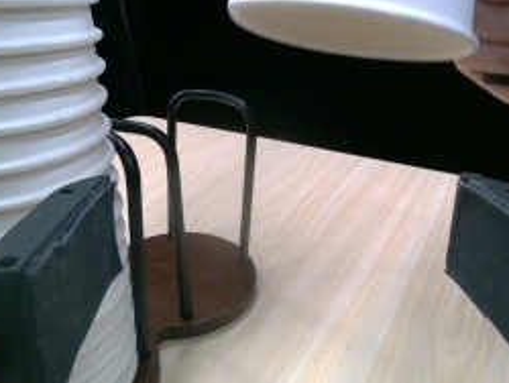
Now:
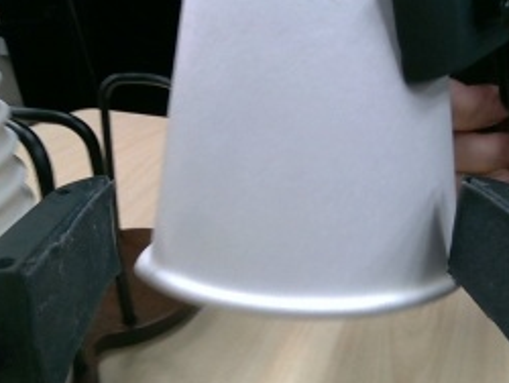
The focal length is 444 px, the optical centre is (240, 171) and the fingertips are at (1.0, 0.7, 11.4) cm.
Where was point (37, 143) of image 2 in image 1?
[129, 153]
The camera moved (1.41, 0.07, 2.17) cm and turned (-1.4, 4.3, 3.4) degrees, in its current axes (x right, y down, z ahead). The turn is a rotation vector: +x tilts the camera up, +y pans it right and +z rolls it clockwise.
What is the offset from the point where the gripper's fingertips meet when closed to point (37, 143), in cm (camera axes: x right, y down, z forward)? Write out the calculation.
In image 1: (129, 153)
Lens distortion: small
Without the rotation = (129, 153) rotated by (1.4, -4.3, -3.4) degrees = (91, 149)
Disparity in x = 91 - 37 = 54 px
Pixels from centre = 91 - 240 = -149 px
Depth = (focal length × move right - pixels from centre × move ahead) / disparity = (444 × 1.41 - (-149) × 2.17) / 54 = (626.04 - (-323.33)) / 54 = 949.37 / 54 = 17.6 cm
Right of the camera = (x - centre x) × depth / focal length = (37 - 240) × 17.6 / 444 = -8.0 cm
Down from the camera = (y - centre y) × depth / focal length = (143 - 171) × 17.6 / 444 = -1.1 cm
Offset = (right, down, depth) - fingertips = (-8.0, -1.1, 17.6) - (1.0, 0.7, 11.4) = (-9.0, -1.8, 6.2) cm
Between the fingers? no
